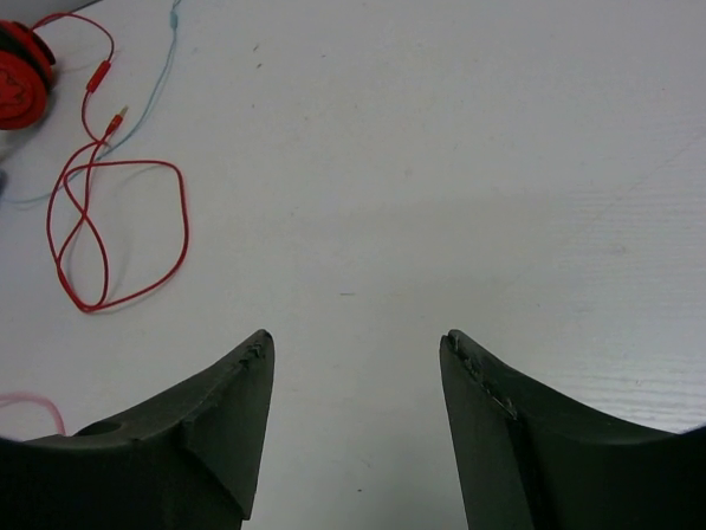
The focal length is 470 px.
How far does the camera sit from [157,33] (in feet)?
1.758

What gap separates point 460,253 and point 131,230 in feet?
0.974

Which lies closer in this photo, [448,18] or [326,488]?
[326,488]

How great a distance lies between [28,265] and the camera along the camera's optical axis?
467mm

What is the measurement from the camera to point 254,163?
0.371m

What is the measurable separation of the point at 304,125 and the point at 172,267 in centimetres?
15.2

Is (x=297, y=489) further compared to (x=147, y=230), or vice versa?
(x=147, y=230)

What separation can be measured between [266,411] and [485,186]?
190 millimetres

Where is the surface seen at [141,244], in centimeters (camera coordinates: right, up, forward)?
(-18.0, 1.8, 39.7)

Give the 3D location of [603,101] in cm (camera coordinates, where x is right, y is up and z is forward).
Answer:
(14.0, 9.2, 25.5)

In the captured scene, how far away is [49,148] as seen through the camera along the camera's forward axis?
0.550m

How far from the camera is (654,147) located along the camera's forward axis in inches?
9.18

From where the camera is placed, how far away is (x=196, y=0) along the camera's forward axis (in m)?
0.526

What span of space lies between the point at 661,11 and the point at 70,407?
480 millimetres

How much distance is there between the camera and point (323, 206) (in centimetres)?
32.0

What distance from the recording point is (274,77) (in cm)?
40.3
